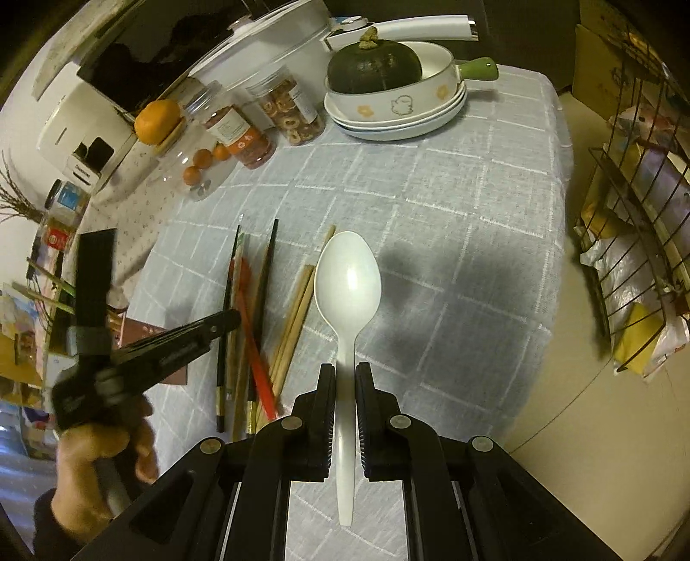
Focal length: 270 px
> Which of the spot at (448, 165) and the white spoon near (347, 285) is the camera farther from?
The farther one is the spot at (448, 165).
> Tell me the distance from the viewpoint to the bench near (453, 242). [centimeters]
Around 20.3 centimeters.
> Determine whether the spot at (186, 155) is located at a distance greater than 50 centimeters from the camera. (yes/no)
no
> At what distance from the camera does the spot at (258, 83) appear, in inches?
Close to 8.7 inches.
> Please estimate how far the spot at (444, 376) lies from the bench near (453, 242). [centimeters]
I get 10.8 centimeters.
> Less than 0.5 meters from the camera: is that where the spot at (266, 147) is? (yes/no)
yes
